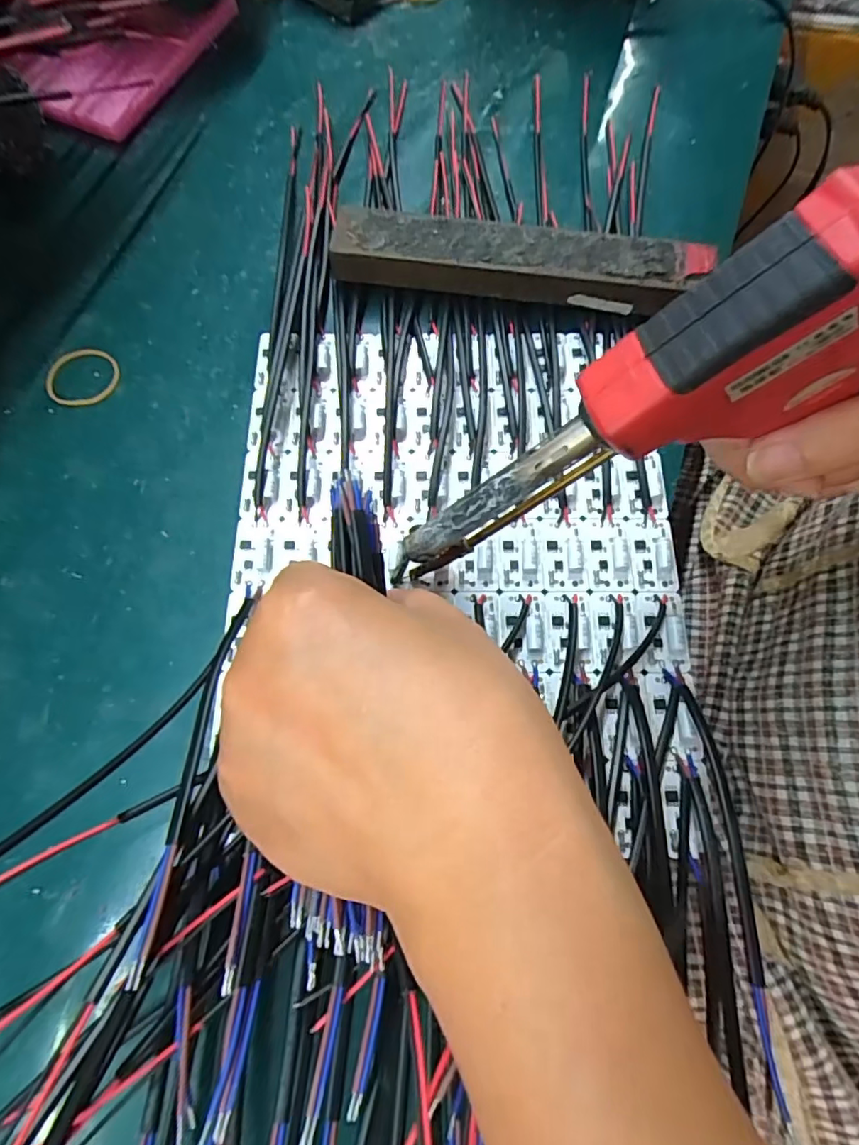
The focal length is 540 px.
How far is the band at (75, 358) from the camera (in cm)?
27.5
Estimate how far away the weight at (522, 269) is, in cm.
28.0
